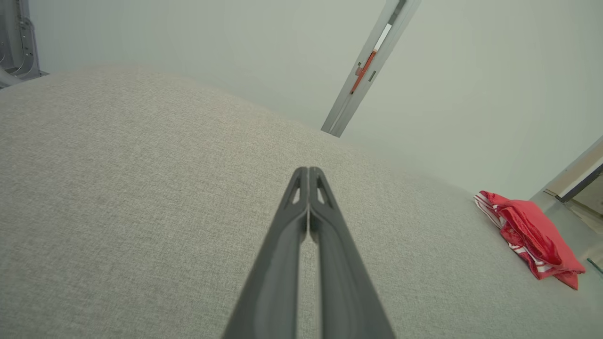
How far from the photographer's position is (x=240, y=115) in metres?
0.404

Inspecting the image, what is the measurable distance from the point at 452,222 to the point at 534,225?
194mm

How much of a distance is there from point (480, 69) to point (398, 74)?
257 millimetres

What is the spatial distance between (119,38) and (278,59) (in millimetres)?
502

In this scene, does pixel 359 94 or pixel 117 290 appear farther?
pixel 359 94

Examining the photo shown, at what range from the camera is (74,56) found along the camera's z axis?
72.2cm

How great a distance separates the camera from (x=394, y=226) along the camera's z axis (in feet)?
1.062

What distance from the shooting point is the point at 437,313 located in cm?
24.5

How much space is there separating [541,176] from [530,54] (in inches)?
21.78

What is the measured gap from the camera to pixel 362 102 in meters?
0.779

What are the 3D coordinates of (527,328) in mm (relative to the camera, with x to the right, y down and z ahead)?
(300, 223, 284)

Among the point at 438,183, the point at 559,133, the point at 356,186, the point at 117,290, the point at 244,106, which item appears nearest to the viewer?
the point at 117,290

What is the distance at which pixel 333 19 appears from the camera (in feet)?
2.156

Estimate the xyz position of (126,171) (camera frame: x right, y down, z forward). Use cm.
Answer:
(-17.5, 1.0, 22.4)

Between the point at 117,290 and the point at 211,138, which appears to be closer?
the point at 117,290

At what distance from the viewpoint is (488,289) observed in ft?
1.004

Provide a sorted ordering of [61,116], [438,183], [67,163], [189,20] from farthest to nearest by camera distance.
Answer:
[189,20]
[438,183]
[61,116]
[67,163]

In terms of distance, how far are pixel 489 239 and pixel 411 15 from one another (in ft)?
1.984

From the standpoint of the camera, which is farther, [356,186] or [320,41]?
[320,41]

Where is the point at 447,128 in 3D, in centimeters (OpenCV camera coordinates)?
(52.3, -12.0, 82.0)

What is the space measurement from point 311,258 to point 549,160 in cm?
118.7

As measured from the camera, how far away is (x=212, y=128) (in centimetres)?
33.5

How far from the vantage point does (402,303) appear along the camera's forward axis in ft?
0.777
